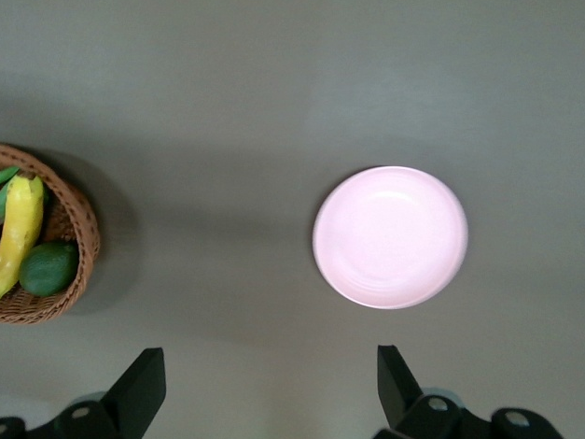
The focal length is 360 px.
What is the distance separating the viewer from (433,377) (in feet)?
1.797

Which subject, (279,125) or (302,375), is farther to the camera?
(302,375)

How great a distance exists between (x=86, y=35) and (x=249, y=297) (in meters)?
0.412

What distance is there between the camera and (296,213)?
0.501 m

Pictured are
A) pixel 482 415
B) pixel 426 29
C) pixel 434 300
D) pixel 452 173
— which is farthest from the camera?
pixel 482 415

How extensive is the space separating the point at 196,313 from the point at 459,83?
1.585 ft

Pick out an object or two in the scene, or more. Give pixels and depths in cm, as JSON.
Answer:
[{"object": "pink plate", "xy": [390, 236], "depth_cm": 49.3}, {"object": "banana", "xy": [19, 233], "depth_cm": 46.1}]

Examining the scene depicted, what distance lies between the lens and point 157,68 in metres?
0.468

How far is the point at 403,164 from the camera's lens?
0.476 metres

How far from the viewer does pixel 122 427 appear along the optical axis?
0.114m

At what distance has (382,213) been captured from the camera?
0.487 m

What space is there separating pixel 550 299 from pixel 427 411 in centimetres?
52.8

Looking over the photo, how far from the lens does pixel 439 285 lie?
493 millimetres

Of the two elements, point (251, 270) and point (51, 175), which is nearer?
point (51, 175)

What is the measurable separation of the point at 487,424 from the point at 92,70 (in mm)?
551

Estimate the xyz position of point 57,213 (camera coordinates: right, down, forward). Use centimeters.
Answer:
(-32.9, -0.8, 50.4)

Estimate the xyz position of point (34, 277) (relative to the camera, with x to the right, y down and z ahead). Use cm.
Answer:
(-33.1, 7.5, 46.1)

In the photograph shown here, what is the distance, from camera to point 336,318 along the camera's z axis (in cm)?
53.4
